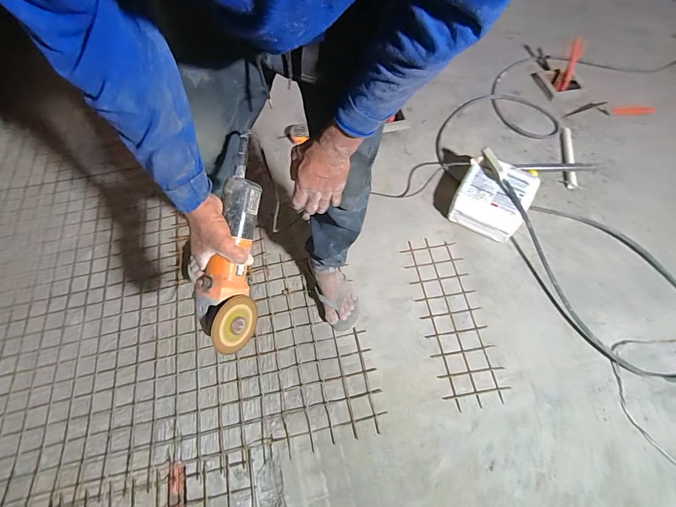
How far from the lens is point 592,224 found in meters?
1.114

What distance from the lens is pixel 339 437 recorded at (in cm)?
83.4

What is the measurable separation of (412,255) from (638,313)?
0.667 meters

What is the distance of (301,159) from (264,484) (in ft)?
2.472

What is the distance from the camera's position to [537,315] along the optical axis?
0.964 meters

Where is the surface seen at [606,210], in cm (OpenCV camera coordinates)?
(91.3, -14.3, 117.1)

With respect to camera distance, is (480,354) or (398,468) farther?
(480,354)

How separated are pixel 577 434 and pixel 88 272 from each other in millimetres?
1468

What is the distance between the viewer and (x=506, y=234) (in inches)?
41.39

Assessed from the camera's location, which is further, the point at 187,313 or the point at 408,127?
the point at 408,127

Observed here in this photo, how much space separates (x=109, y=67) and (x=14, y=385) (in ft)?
3.403

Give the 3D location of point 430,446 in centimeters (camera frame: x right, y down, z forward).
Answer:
(22.4, 46.4, 81.5)

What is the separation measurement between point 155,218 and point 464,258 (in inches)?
41.39

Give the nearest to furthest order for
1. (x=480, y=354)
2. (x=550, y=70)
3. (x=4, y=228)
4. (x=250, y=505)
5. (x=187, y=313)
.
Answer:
(x=250, y=505), (x=480, y=354), (x=187, y=313), (x=4, y=228), (x=550, y=70)

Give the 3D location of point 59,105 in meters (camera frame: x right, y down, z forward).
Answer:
(-1.157, -0.611, 1.475)

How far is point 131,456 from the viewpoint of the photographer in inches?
33.62

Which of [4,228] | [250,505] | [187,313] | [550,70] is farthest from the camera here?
[550,70]

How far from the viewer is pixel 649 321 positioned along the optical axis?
0.969m

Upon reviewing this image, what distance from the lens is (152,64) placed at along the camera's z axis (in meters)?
0.369

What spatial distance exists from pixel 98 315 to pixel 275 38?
104.8 centimetres

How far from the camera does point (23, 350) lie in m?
0.991

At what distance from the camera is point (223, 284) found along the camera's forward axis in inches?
21.26

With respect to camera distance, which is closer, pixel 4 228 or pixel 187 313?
pixel 187 313
